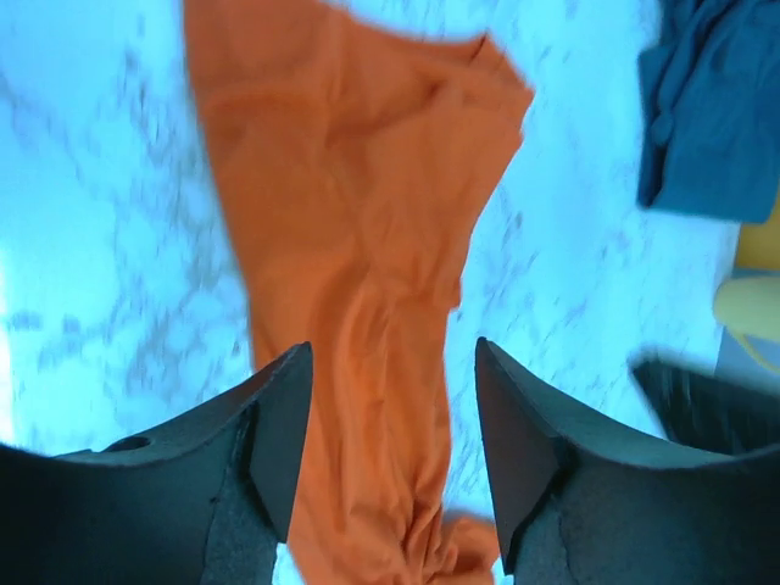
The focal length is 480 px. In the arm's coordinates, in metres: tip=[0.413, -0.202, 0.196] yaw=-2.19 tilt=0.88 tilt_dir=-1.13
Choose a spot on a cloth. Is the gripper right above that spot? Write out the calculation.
Cloth: at (361, 143)
Going straight down, the gripper lands at: (248, 289)
Error right in the image ≈ 0.075 m
Error up in the image ≈ 0.094 m
Image right, in the arm's axes = (cos(yaw), sin(yaw)) = (cos(-2.19), sin(-2.19)) = (-0.580, -0.814)
Image up, in the arm's axes = (-sin(yaw), cos(yaw)) = (0.814, -0.580)
Move = error right × image right + error up × image up = 0.075 × (-0.580, -0.814) + 0.094 × (0.814, -0.580) = (0.033, -0.116) m
New position = tip + move = (0.413, -0.202) + (0.033, -0.116) = (0.446, -0.318) m
Distance to move = √(0.033² + (-0.116)²) = 0.121 m
Lined up (within 0.02 m)? 0.121 ≥ 0.02, so no
